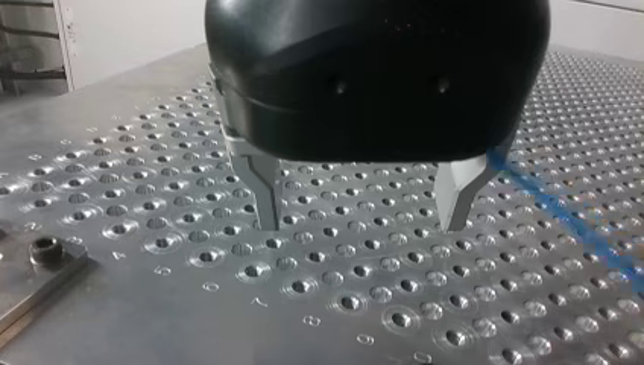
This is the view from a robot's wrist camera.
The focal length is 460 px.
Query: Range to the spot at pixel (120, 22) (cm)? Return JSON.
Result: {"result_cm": 141.5}
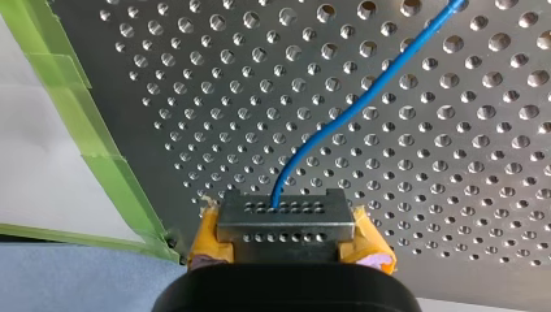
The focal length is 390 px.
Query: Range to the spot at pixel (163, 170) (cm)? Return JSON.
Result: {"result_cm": 32.4}
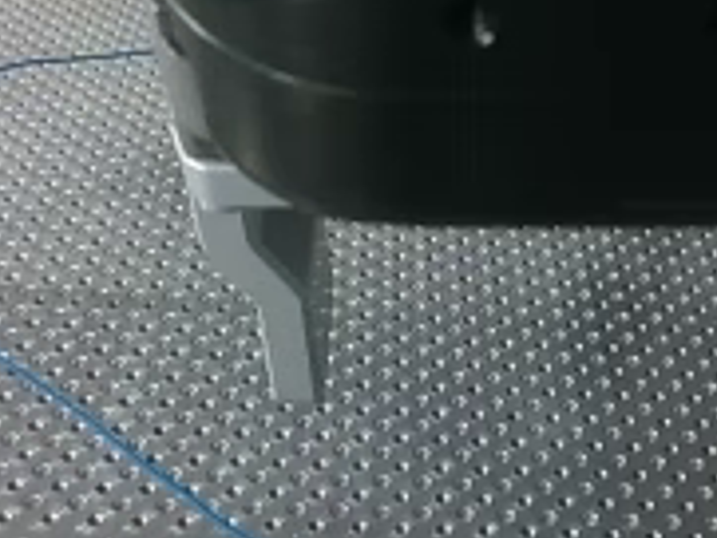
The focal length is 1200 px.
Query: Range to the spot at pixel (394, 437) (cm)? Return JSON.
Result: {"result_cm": 60.7}
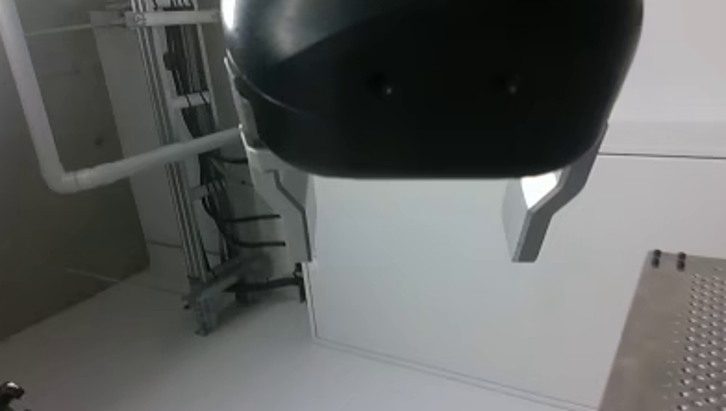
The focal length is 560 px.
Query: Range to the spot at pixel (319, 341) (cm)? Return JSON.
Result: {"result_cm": 187.5}
